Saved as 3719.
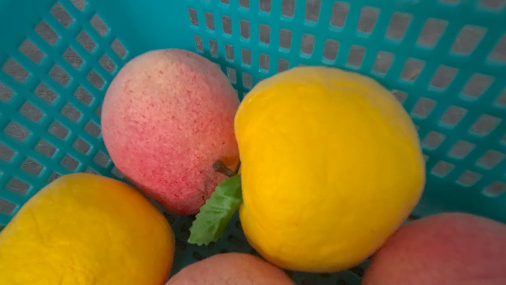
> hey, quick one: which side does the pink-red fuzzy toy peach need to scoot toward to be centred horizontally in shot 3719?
Right.
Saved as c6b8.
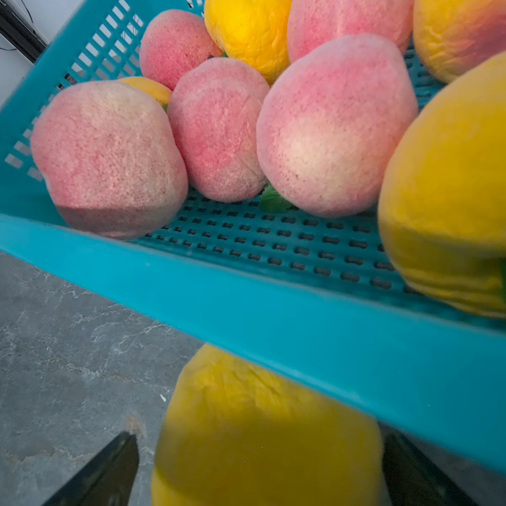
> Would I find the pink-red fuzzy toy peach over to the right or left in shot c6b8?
Left.
